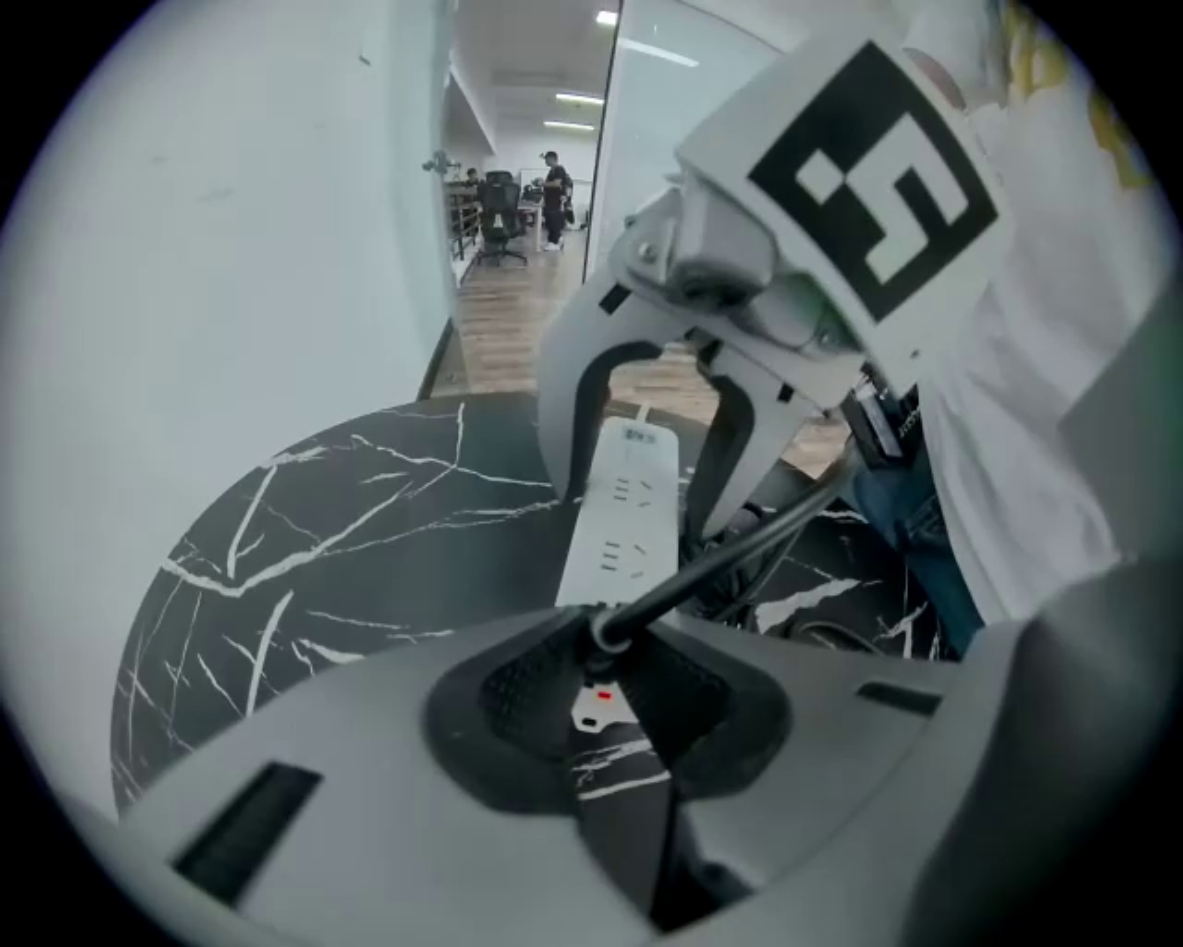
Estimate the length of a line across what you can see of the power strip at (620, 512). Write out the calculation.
Actual span ≈ 5.2 cm
Edges: (581, 503), (676, 527)
Span in the image = √((676 - 581)² + (527 - 503)²) = 98 px
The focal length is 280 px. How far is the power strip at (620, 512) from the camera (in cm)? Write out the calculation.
Distance from the camera = focal length × actual span / span in the image = 280 × 5.2 / 98 = 14.9 cm
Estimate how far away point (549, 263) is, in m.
2.96
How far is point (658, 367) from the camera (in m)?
1.76
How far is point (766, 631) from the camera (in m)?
0.14
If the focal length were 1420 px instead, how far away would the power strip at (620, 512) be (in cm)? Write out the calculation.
Distance from the camera = focal length × actual span / span in the image = 1420 × 5.2 / 98 = 75.3 cm
